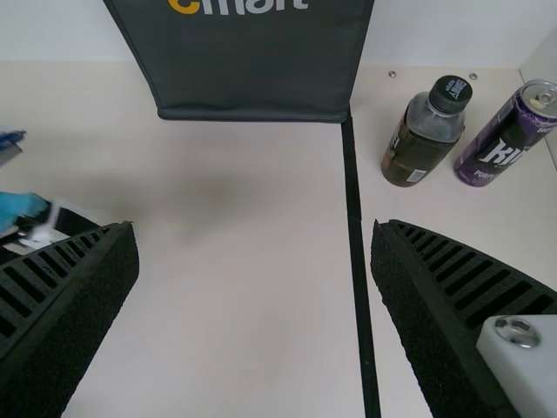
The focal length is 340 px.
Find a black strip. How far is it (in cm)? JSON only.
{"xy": [349, 147], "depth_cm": 52.3}
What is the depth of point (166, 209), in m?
0.476
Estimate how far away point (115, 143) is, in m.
0.522
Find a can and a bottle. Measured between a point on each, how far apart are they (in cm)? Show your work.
Can: at (526, 117), depth: about 36.8 cm
Bottle: at (430, 128), depth: about 38.2 cm
Difference across the image: about 10.0 cm
Depth difference = 38.2 - 36.8 = 1.4 cm
Total distance = sqrt(difference across the image^2 + depth difference^2) = sqrt(10.0^2 + 1.4^2) = 10.1 cm
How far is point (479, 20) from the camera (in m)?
0.520
